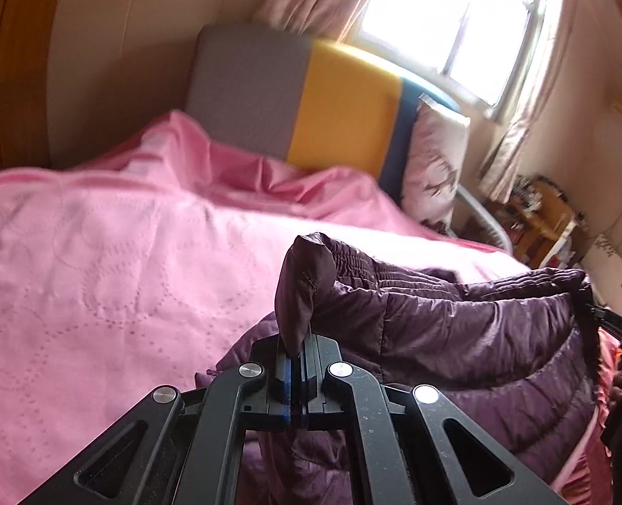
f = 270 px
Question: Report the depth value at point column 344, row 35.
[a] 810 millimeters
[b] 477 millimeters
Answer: a

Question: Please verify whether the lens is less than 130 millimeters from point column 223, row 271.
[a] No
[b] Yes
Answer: a

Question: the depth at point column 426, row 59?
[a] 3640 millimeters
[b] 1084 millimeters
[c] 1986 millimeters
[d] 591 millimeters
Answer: b

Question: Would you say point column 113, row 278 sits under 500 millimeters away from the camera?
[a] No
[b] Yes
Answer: b

